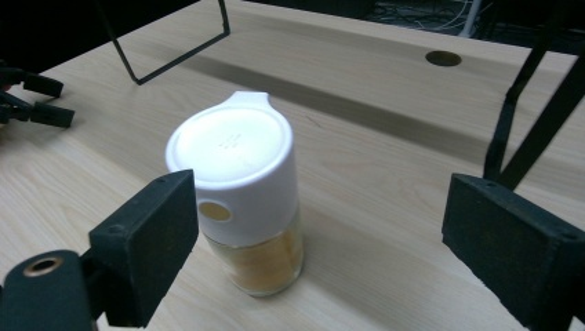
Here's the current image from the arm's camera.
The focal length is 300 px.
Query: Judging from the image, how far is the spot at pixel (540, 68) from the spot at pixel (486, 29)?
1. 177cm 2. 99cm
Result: 1. 177cm
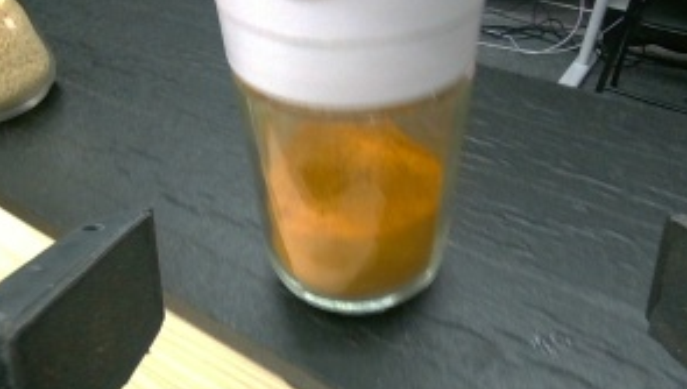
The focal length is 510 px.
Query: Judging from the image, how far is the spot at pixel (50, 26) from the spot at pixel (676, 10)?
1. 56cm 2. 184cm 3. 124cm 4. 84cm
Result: 2. 184cm
